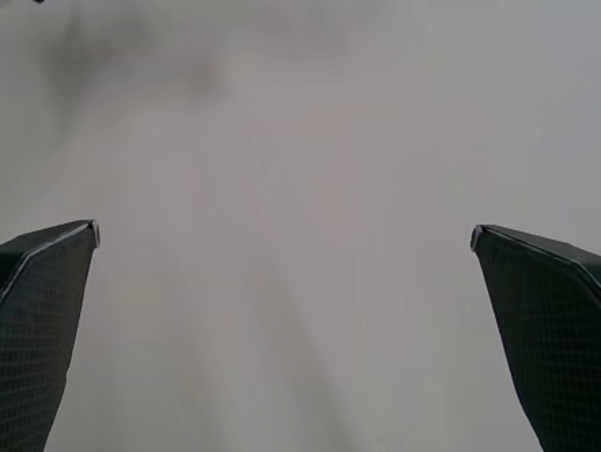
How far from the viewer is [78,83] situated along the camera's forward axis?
325mm

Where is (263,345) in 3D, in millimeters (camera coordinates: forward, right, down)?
(204, -14, 45)

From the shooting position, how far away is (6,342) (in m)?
0.063

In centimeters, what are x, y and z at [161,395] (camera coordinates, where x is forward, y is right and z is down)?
(19.5, -5.1, 6.2)

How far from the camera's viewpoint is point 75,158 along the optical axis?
0.282 m

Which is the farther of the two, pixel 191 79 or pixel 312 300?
pixel 191 79

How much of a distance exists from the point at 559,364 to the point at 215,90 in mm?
253

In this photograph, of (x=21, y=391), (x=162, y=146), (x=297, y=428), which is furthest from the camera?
(x=162, y=146)

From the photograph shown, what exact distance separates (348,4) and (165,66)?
0.122m

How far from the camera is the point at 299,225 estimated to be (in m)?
0.233

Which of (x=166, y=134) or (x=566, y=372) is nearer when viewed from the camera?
(x=566, y=372)

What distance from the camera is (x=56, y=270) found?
0.080 meters

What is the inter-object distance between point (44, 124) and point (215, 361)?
19.5 cm

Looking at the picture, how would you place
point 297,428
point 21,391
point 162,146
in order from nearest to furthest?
point 21,391, point 297,428, point 162,146

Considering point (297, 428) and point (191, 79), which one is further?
point (191, 79)

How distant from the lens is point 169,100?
29.8 centimetres

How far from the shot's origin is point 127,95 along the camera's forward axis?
30.8cm

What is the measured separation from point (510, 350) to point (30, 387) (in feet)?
0.249

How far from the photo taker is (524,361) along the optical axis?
0.293 ft

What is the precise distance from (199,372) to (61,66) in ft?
0.810

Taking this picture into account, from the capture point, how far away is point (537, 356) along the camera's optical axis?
0.085 metres

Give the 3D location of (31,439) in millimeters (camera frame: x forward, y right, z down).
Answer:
(70, -36, 29)

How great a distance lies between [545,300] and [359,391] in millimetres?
116
